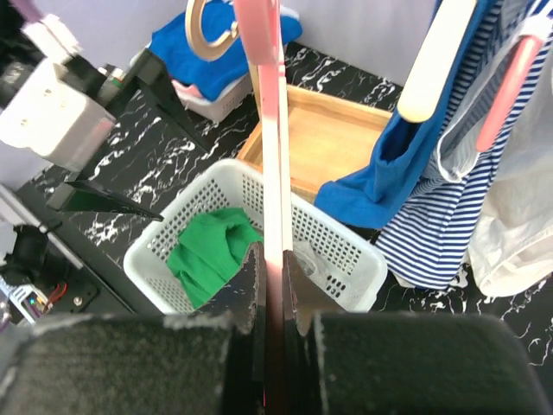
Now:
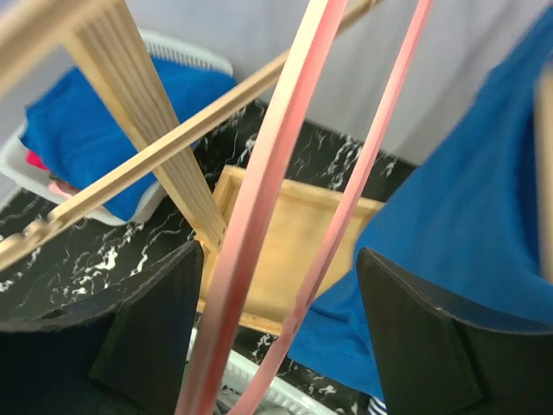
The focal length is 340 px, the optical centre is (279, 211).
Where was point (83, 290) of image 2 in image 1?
[170, 161]
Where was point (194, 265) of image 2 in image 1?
on the gripper
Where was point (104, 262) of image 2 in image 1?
[187, 145]
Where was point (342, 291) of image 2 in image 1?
[362, 171]
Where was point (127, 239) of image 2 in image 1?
[205, 133]
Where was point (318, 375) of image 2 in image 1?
hidden
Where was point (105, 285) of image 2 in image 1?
[186, 160]
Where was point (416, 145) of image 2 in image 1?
hidden
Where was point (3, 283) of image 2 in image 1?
[118, 152]
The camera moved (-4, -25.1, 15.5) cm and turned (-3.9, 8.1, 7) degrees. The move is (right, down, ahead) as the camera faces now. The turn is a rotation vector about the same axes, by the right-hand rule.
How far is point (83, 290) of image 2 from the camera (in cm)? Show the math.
In image 1: (170, 161)
Lens distortion: small
With the camera's turn undone = (170, 161) rotated by (3.9, -8.1, -7) degrees = (105, 151)
Parallax in y = 151 - 290 = -139 px
Pixels from centre = 151 - 211 = -60 px
Depth = (focal length * move down - pixels from centre * move ahead) / parallax = (340 * (-25.1) - (-60) * 15.5) / (-139) = (-8534 - (-930)) / (-139) = -7604 / (-139) = 54.7 cm
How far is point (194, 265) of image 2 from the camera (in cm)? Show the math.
In image 1: it moves with the camera, so can't triangulate
Estimated depth ≈ 14.1 cm
